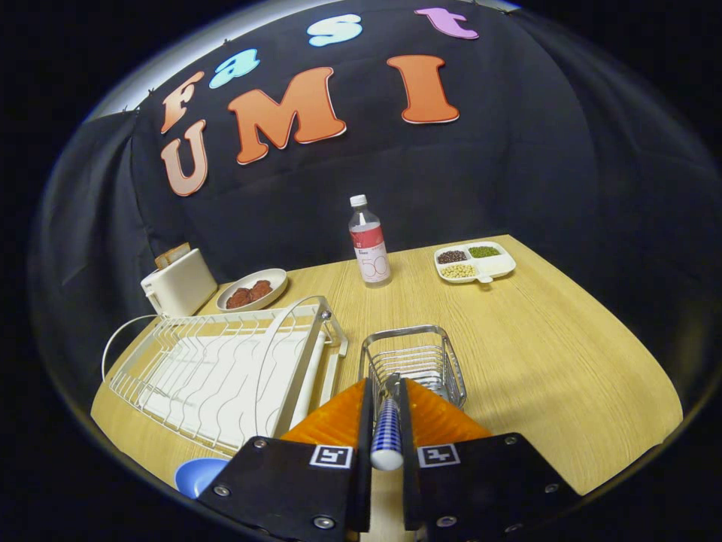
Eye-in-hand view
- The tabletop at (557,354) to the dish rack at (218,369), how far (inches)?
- Around 19 in, point to point.
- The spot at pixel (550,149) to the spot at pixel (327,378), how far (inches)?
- Around 32 in, point to point.
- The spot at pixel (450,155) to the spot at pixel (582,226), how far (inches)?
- Around 20 in, point to point.
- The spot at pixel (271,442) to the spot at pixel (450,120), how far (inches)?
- Around 28 in, point to point.
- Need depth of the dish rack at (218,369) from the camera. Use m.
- Roughly 0.33 m from the viewpoint.
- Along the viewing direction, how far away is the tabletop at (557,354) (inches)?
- 8 in.
